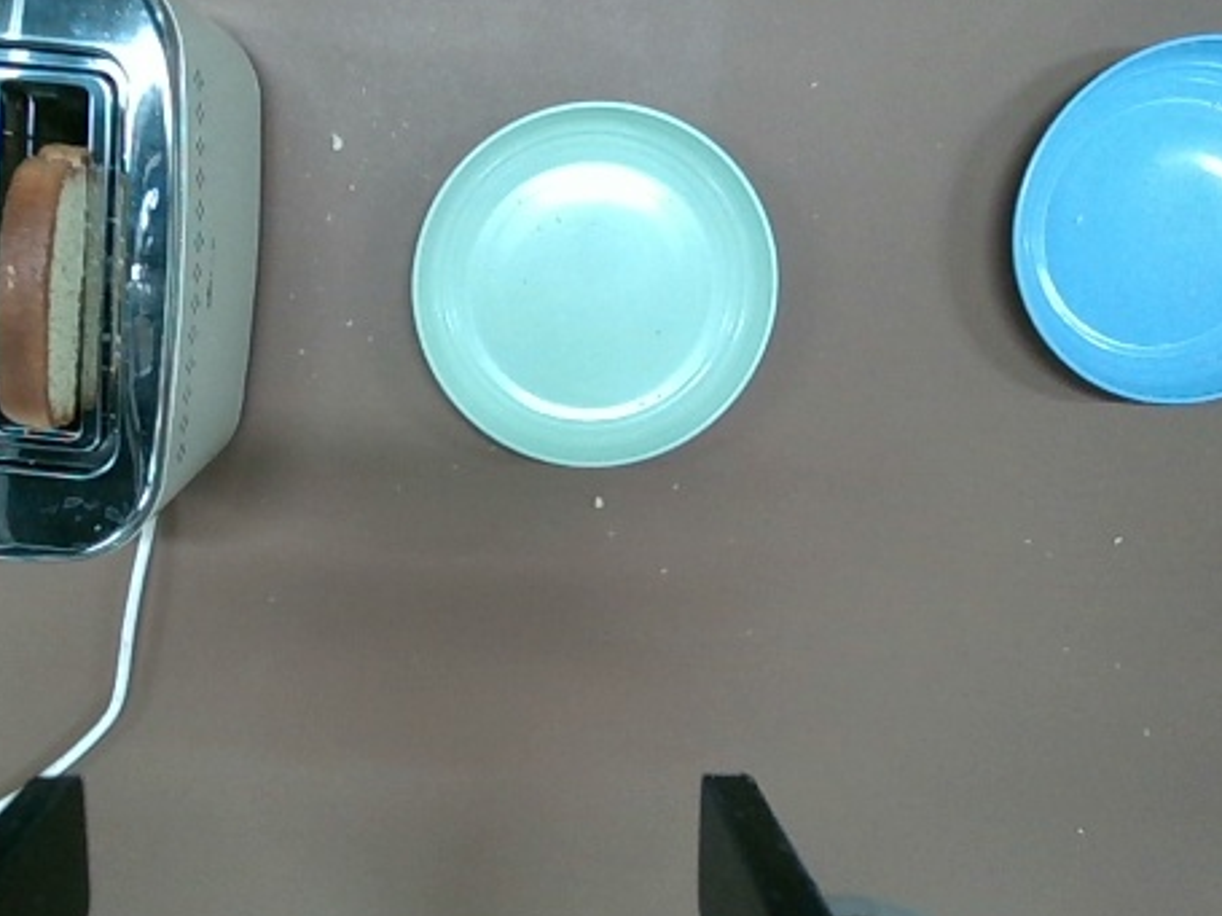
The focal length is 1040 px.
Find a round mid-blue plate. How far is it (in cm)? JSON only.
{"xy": [1166, 192], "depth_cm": 57.0}
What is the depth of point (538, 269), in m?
0.579
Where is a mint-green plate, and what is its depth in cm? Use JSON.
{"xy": [594, 272], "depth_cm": 58.0}
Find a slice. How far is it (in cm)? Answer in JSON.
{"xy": [38, 291], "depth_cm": 36.9}
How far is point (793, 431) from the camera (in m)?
0.603
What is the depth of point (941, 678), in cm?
63.1
